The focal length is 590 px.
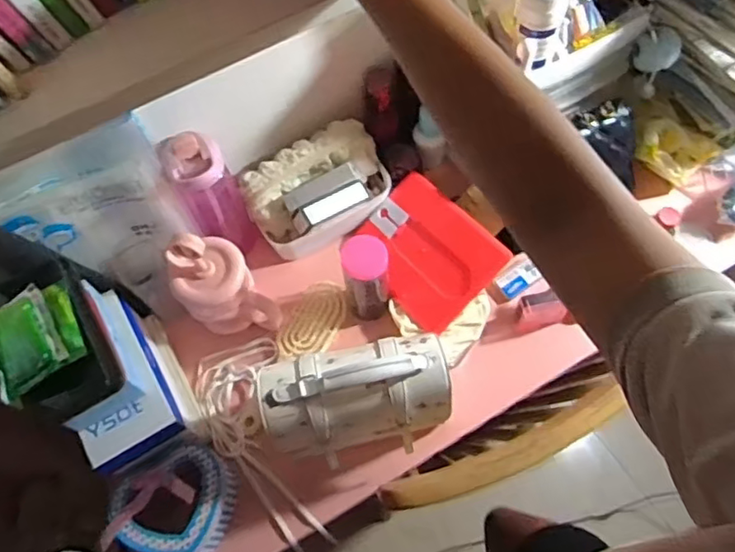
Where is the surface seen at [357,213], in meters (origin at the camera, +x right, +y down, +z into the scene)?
(-0.014, -0.090, 0.846)

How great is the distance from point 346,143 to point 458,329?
0.956 feet

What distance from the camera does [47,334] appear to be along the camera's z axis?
0.552 metres

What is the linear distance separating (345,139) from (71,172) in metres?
0.342

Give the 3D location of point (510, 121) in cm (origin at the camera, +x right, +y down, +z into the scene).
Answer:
(7.9, -8.5, 32.6)

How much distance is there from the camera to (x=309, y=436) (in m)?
0.612

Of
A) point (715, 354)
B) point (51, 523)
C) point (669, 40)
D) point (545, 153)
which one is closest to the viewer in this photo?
point (715, 354)

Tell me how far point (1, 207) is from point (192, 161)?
200mm

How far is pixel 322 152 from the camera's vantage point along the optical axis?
79.7 cm

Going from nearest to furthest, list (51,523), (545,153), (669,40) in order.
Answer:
(545,153) < (669,40) < (51,523)

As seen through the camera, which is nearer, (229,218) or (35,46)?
(35,46)

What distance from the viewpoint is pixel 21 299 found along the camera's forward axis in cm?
55.8

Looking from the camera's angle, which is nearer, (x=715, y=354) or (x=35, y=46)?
(x=715, y=354)

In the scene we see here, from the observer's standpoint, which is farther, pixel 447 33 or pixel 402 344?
pixel 402 344

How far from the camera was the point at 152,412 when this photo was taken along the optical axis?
651mm

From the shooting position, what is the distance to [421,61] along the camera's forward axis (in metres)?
0.354

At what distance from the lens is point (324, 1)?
0.418 m

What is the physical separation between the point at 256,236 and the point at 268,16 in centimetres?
43.0

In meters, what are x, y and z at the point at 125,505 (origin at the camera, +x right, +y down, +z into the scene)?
(-0.267, 0.253, 0.655)

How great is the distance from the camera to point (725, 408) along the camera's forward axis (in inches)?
9.42

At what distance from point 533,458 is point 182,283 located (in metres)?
0.444

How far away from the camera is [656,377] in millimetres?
258

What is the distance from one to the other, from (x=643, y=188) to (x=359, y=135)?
0.430m
